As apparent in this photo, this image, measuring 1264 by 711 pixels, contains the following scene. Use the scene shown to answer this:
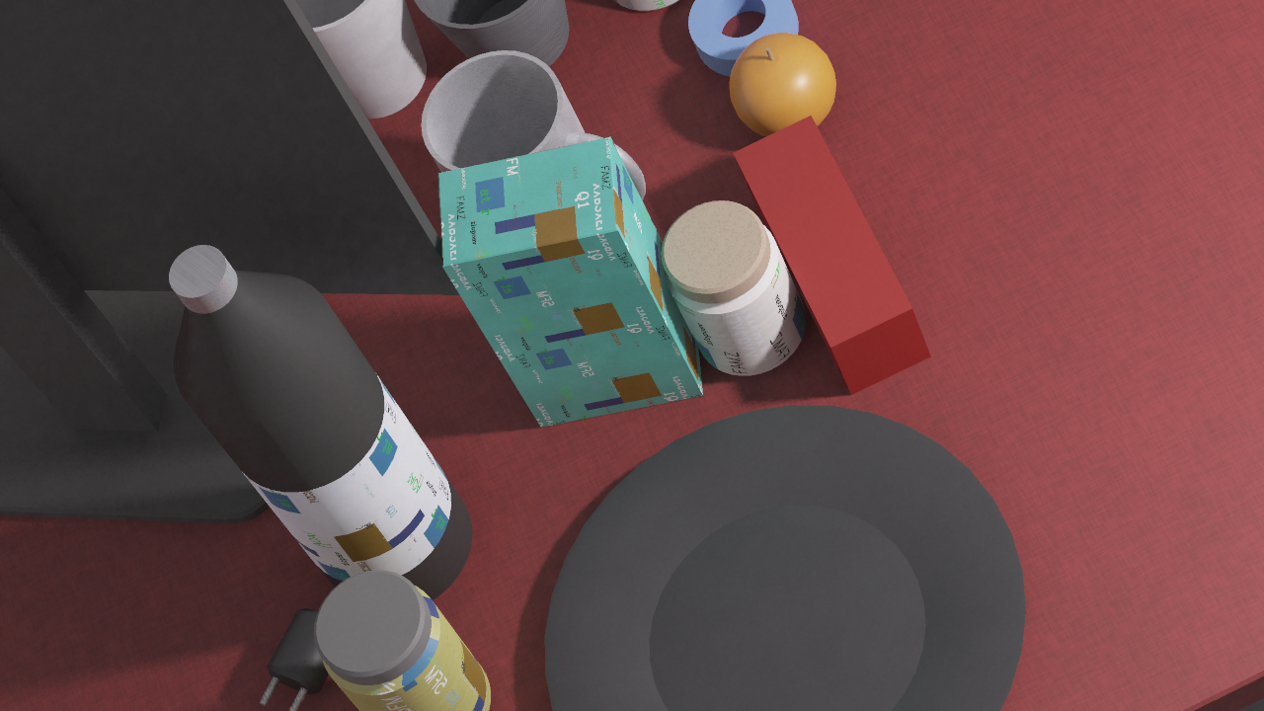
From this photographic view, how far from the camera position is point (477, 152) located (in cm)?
195.9

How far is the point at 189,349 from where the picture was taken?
1663 mm

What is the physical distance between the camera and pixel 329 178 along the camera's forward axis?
67.21 inches

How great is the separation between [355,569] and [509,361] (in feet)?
0.467

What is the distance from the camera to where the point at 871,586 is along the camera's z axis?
179.3cm

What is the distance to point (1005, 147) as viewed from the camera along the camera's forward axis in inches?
75.23

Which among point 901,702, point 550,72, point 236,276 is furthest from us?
point 550,72

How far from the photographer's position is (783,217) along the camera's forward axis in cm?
186.1

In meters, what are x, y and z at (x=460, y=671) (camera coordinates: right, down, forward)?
(-0.092, 0.169, 1.772)

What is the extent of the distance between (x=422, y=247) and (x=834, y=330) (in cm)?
23.4

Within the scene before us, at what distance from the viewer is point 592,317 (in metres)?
1.801

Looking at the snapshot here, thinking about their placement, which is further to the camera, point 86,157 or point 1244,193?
point 1244,193

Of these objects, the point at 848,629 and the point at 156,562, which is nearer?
the point at 848,629

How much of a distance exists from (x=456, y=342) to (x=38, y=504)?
26.5cm

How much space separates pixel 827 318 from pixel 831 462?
0.080 metres

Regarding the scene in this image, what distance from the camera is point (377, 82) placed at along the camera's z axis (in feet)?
6.573

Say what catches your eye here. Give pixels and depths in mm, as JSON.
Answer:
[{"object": "plug", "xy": [297, 661], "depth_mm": 1839}, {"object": "jar", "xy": [396, 648], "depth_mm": 1722}]

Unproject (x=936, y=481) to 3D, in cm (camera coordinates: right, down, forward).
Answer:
(16.6, 6.8, 180.2)
